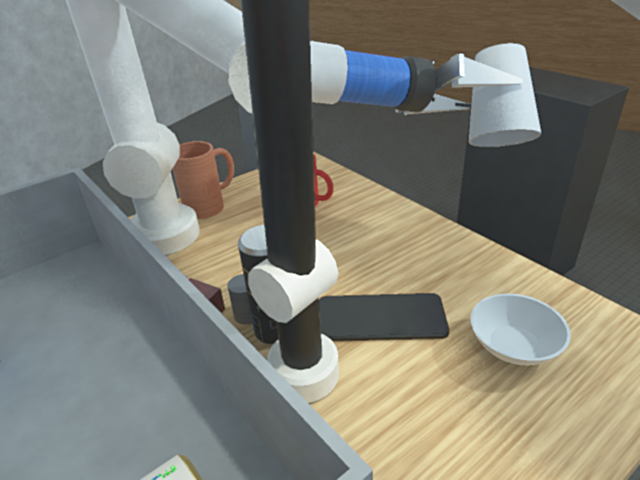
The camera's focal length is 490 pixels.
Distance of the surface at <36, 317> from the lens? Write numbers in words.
sixty-one centimetres

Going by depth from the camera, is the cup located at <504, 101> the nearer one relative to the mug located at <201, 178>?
yes

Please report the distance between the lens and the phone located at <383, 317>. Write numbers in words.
fifty-seven centimetres

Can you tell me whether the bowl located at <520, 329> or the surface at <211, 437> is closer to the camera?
the surface at <211, 437>

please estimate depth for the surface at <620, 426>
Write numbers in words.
forty-five centimetres

